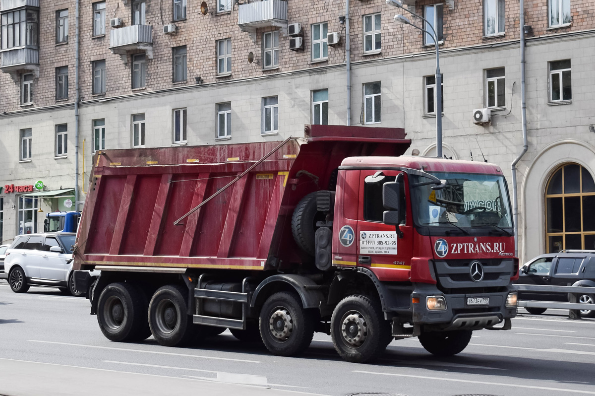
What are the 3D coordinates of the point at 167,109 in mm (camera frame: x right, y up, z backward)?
(-5833, 3982, -41531)

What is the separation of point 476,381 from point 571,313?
11.4 m

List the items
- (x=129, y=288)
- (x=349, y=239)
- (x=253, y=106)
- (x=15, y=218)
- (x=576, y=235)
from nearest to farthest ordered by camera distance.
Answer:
(x=349, y=239) < (x=129, y=288) < (x=576, y=235) < (x=253, y=106) < (x=15, y=218)

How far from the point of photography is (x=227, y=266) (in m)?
13.3

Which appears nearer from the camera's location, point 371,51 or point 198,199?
point 198,199

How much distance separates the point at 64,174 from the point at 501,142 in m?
23.4

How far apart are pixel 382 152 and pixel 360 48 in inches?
885

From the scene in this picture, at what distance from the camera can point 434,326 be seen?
1145cm

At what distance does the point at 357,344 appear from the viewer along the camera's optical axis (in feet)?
38.7

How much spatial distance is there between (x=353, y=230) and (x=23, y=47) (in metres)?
38.6

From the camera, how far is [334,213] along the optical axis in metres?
12.2

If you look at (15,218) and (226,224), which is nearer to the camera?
(226,224)

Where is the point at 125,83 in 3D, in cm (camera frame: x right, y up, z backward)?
(-805, 538, -4325)

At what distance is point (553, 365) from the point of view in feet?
39.7

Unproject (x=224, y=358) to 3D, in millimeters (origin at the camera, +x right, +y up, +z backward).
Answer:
(-1014, -2218, -12805)

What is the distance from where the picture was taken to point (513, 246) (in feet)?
39.5

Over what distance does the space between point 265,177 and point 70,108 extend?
34.7 m

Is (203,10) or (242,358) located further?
(203,10)

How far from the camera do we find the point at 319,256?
40.5 ft

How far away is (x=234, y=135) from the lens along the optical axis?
128 ft

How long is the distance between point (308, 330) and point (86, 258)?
15.3 ft

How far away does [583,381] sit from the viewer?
416 inches

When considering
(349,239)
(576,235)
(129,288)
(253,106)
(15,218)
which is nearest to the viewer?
(349,239)
